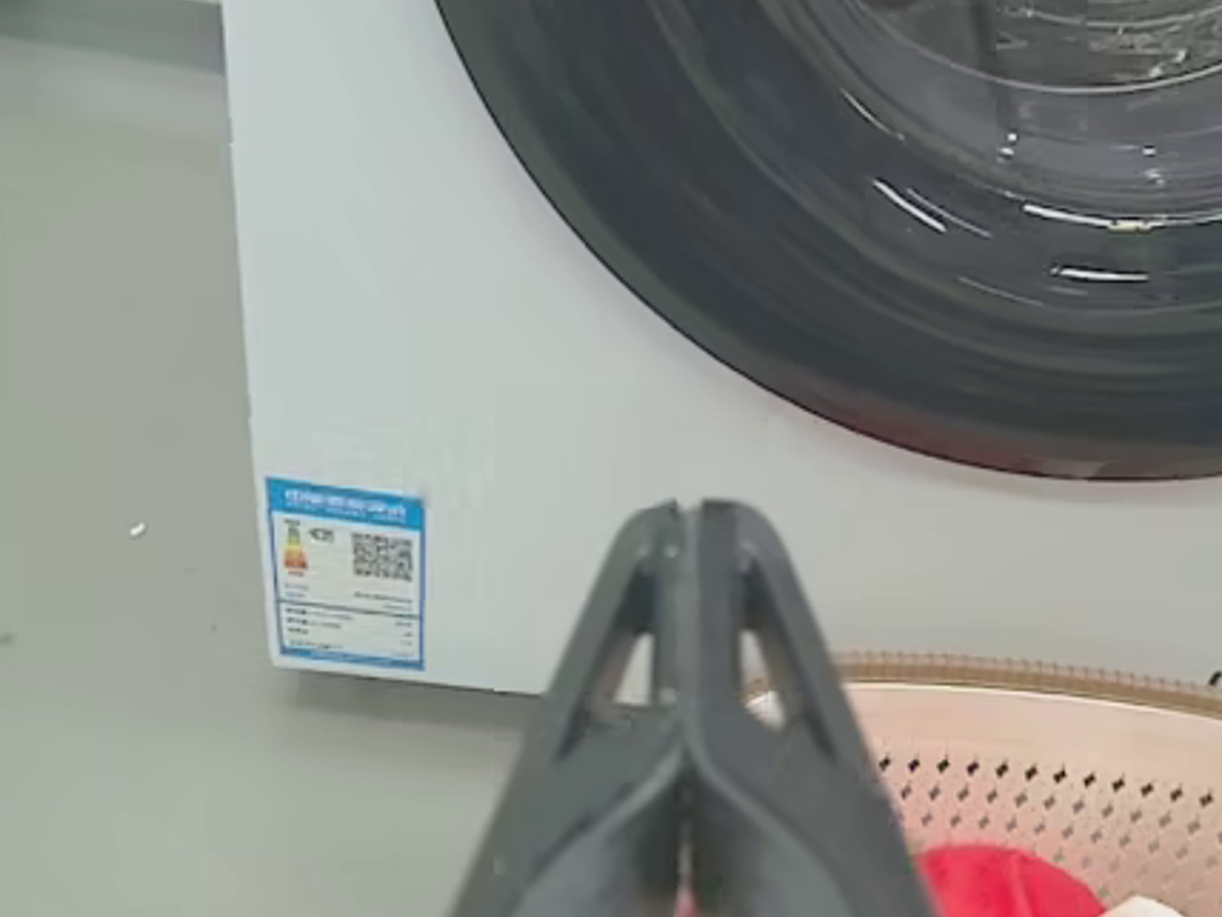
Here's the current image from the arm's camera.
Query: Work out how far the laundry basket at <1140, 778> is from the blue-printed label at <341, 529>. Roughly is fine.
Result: 35 centimetres
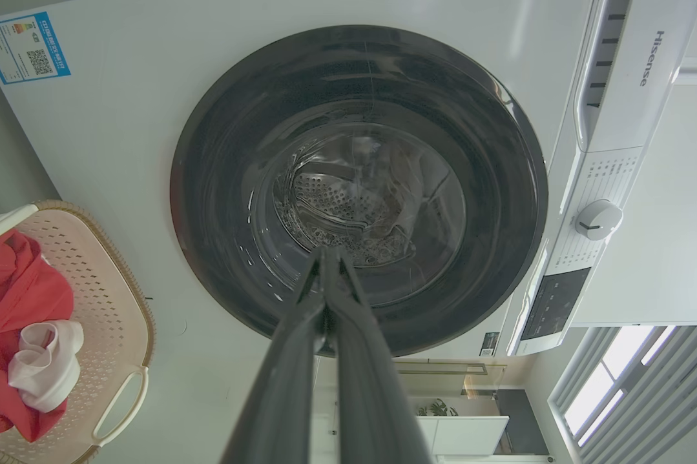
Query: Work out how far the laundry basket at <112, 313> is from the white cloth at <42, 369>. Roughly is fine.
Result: 11 centimetres
